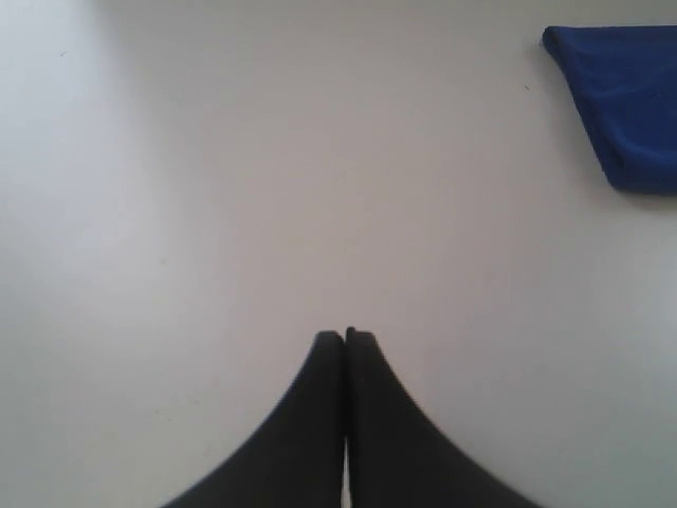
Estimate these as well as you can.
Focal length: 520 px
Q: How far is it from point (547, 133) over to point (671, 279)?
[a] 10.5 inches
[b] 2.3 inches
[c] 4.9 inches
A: c
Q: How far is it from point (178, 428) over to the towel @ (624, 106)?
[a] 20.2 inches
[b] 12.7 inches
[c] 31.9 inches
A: b
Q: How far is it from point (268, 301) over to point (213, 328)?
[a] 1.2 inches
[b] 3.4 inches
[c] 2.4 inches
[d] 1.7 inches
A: a
